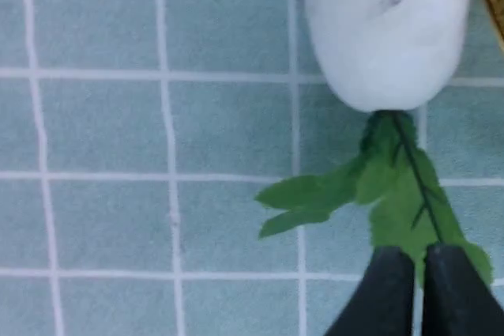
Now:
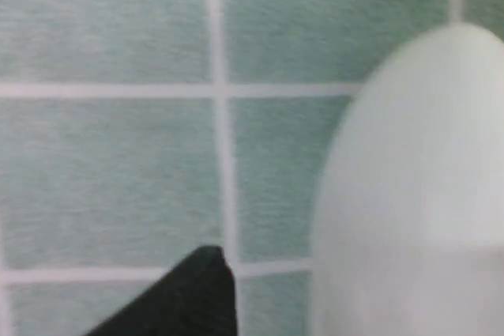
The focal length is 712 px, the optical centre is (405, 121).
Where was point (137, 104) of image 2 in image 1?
out of view
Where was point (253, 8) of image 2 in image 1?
out of view
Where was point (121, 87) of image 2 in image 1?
out of view
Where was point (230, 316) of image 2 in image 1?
on the gripper
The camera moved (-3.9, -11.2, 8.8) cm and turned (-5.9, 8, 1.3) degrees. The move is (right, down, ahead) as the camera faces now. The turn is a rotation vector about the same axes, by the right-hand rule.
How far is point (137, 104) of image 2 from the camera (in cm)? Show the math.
Same point in image 1: out of view, so can't triangulate
Depth by eye ≈ 14.5 cm
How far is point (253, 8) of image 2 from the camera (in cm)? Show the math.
Same point in image 1: out of view, so can't triangulate
Depth by eye ≈ 14.3 cm
